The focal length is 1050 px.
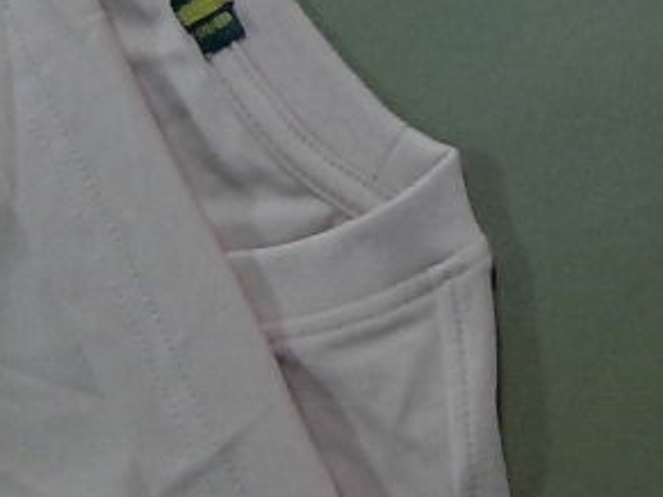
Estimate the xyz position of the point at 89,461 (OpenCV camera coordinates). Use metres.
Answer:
(-0.052, 0.046, 0.244)

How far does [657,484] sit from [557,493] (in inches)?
0.80

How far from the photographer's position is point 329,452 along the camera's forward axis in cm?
22.8

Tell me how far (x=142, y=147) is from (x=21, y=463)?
76mm

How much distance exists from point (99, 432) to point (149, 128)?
0.067 meters

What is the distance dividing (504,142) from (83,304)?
0.098 m

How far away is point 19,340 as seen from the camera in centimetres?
24.9

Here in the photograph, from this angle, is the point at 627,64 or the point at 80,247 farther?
the point at 80,247

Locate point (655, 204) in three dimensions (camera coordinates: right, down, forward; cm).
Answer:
(6.6, -0.9, 20.9)

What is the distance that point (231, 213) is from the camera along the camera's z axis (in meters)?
0.236

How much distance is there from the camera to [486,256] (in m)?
0.216

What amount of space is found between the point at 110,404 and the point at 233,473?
3.3 centimetres

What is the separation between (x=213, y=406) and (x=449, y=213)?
65mm

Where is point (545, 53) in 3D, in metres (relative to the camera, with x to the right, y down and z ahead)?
(0.045, -0.041, 0.215)

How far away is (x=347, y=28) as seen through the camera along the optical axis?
22.9cm

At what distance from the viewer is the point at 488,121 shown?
21.9 centimetres

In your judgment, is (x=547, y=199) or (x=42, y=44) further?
(x=42, y=44)

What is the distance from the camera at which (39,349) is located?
248mm

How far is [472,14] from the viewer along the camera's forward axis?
0.722 feet

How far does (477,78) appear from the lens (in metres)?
0.220

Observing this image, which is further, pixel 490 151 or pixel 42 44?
pixel 42 44
